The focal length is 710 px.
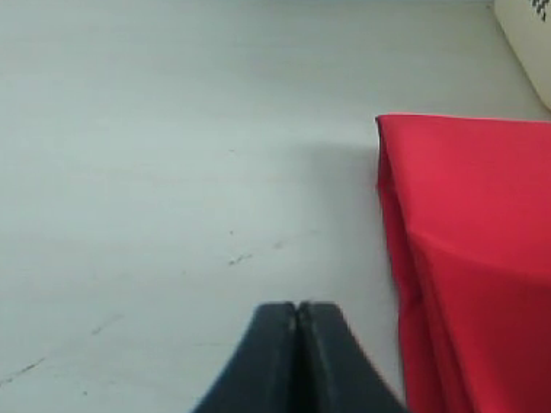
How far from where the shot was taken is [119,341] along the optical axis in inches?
12.85

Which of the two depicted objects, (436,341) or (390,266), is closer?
(436,341)

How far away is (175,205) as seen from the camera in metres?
0.402

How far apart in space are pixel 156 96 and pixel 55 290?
0.188 m

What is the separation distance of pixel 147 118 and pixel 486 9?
0.333 metres

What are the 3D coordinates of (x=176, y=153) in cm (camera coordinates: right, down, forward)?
(-6.1, -3.3, 44.3)

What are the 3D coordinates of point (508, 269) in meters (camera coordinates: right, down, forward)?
(0.106, 0.029, 0.326)

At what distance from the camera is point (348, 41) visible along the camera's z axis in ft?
1.877

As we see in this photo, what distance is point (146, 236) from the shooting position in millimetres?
382

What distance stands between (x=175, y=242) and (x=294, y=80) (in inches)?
7.52

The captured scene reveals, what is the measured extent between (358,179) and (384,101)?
0.099m

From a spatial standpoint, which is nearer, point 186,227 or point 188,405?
point 188,405

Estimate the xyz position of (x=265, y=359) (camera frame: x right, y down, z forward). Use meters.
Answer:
(-0.001, 0.020, 0.096)

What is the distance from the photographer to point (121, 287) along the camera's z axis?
1.156ft

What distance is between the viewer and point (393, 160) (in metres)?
0.380

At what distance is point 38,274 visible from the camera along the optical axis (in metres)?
0.359

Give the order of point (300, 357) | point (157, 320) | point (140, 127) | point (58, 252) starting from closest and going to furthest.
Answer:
point (300, 357) < point (157, 320) < point (58, 252) < point (140, 127)

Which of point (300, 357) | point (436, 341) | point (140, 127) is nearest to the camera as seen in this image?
point (300, 357)

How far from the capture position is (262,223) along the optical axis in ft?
1.285

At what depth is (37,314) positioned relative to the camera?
1.110 feet

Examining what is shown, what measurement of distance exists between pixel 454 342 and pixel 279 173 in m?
0.176

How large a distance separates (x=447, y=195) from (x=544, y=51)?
0.627 feet
